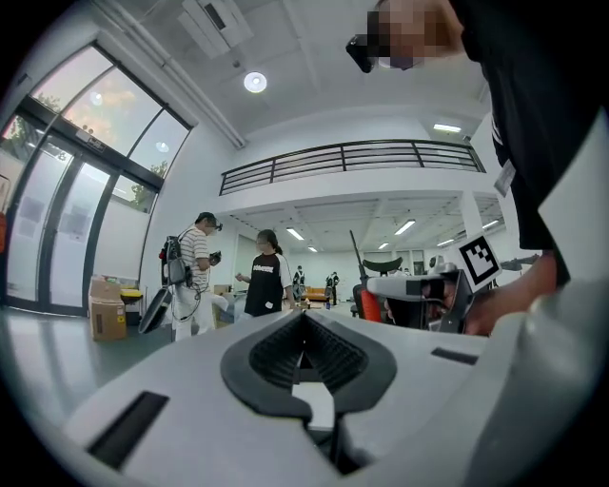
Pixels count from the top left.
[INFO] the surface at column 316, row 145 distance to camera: 2.95 m
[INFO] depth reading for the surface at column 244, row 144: 3.65 m
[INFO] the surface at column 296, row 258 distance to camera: 7.04 m
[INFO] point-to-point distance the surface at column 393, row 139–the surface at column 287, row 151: 2.39 m
